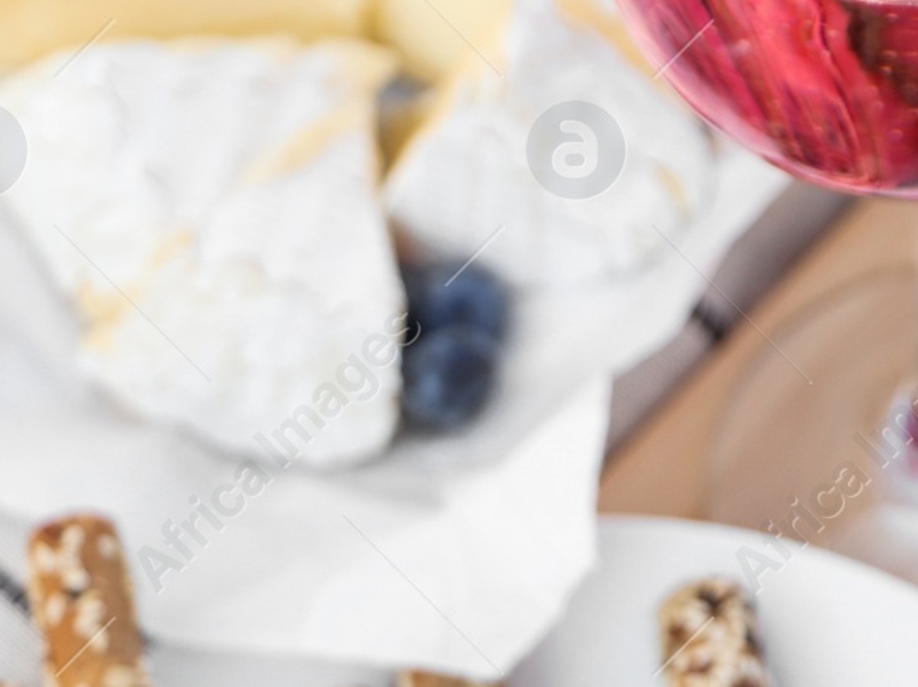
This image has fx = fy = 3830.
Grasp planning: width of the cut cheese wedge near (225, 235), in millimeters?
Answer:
roughly 64 mm
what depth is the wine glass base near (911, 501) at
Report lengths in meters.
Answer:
roughly 0.573 m
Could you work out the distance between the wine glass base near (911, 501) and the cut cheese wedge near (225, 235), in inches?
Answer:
roughly 4.9 in
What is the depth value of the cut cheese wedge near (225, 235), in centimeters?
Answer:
roughly 61.3 cm
